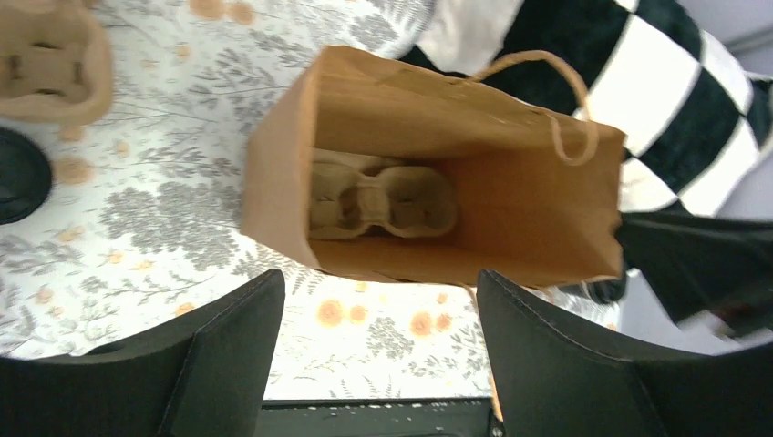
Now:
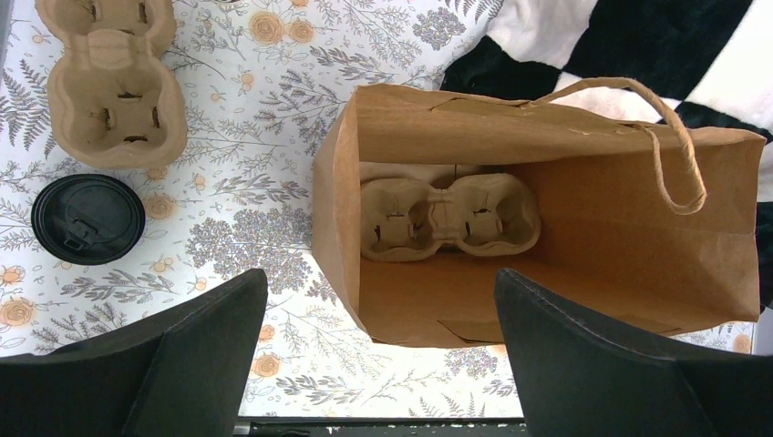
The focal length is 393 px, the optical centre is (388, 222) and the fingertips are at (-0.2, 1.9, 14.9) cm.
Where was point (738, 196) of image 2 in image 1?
[609, 178]
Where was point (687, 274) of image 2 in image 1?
[572, 244]
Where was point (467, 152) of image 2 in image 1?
[396, 141]
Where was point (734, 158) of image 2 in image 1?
[606, 147]
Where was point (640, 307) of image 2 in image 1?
[537, 272]
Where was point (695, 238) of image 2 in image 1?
[579, 214]
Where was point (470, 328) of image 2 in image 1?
[403, 271]
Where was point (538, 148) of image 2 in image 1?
[458, 139]
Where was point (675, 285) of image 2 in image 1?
[563, 254]
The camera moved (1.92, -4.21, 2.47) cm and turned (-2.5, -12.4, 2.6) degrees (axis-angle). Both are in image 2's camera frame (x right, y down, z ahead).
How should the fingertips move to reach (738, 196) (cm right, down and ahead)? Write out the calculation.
In image 1: (609, 178)
Lens distortion: small
Without the rotation = (609, 178) rotated by (2.5, 12.4, -2.6) degrees = (738, 138)
Parallax in y = 138 − 196 = -58 px
Pixels from centre = 138 − 222 = -84 px
Depth = (focal length × move down − pixels from centre × move ahead) / parallax = (393 × (-4.21) − (-84) × 2.47) / (-58) = (-1654.53 − (-207.48)) / (-58) = -1447.05 / (-58) = 24.9 cm
Right of the camera ≈ 22.5 cm
Down from the camera ≈ -1.7 cm
From the fingertips = (right, down, depth) − fingertips = (22.5, -1.7, 24.9) − (-0.2, 1.9, 14.9) = (22.7, -3.6, 10.0) cm
Between the fingers? no
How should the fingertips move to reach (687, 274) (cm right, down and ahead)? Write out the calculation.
In image 1: (572, 244)
Lens distortion: small
Without the rotation = (572, 244) rotated by (2.5, 12.4, -2.6) degrees = (690, 217)
Parallax in y = 217 − 274 = -57 px
Pixels from centre = 217 − 222 = -5 px
Depth = (focal length × move down − pixels from centre × move ahead) / parallax = (393 × (-4.21) − (-5) × 2.47) / (-57) = (-1654.53 − (-12.35)) / (-57) = -1642.18 / (-57) = 28.8 cm
Right of the camera ≈ 22.2 cm
Down from the camera ≈ 3.9 cm
From the fingertips = (right, down, depth) − fingertips = (22.2, 3.9, 28.8) − (-0.2, 1.9, 14.9) = (22.4, 2.0, 13.9) cm
Between the fingers? no
